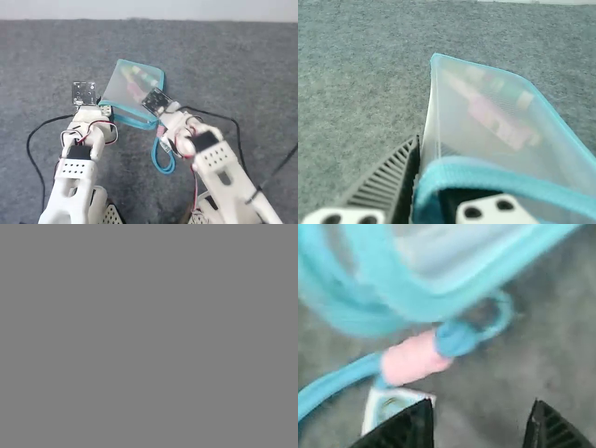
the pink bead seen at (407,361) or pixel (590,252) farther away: pixel (590,252)
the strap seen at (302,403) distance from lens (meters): 0.177
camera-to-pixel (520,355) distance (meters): 0.198
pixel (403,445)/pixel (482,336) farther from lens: pixel (482,336)
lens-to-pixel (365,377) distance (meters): 0.185
